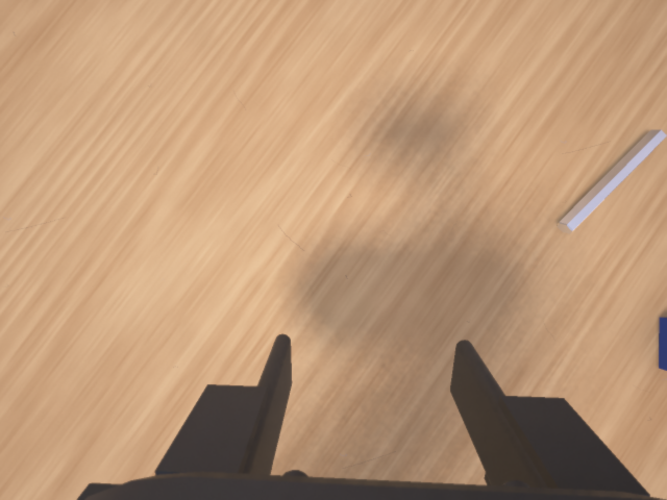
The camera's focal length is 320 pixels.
Distance of the point at column 454, row 5 from the lens? Give it in centimeters. approx. 18.0 cm
Give me the range from the camera to the point at column 357, row 222. Give it in centimeters. approx. 17.4 cm
Find the distance between the point at column 487, row 247 and the camera. Give it in centimeters. approx. 17.9 cm
Measure how far the point at column 487, row 247 and the point at column 599, row 10 are from each other. Give it in centimeters. approx. 15.2 cm
Find the distance between the point at column 599, row 10 and the camera. Give it in centimeters. approx. 18.5 cm
What's the z-distance of the point at column 544, row 322 from the camera? Give it in centimeters. approx. 18.0 cm
Distance of the point at column 454, row 5 relative to the point at column 357, row 82? Give it in centimeters. approx. 7.1 cm
